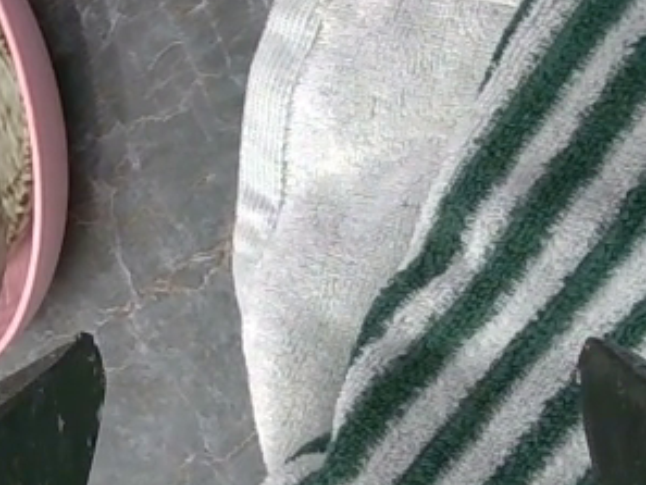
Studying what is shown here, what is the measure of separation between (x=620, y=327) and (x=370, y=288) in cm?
6.5

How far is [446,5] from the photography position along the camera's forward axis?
0.209 m

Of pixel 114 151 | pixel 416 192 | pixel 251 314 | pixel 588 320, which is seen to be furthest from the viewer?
pixel 114 151

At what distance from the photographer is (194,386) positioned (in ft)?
0.998

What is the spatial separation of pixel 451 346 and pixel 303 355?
45 mm

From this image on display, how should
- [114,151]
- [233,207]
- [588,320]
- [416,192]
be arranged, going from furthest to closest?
[114,151] → [233,207] → [416,192] → [588,320]

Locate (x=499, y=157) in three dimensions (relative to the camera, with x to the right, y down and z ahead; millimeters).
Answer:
(39, -19, 187)

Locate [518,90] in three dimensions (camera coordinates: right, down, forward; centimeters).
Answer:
(4.2, -3.3, 18.3)

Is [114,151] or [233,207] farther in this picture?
[114,151]

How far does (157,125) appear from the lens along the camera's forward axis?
0.943 ft

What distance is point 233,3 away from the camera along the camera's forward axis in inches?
10.10

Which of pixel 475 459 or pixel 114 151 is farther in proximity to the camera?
pixel 114 151

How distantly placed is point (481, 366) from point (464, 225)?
33mm

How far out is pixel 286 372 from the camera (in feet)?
0.737

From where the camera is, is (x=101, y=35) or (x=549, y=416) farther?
(x=101, y=35)

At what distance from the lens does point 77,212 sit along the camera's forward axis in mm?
324

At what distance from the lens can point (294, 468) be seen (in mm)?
199

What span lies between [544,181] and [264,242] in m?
0.093

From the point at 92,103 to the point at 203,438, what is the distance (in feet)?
0.414

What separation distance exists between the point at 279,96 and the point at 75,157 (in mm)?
114

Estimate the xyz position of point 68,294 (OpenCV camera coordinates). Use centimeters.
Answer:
(-10.0, 2.1, 33.8)

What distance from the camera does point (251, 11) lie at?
25.3cm

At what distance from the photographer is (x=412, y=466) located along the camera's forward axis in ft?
0.625
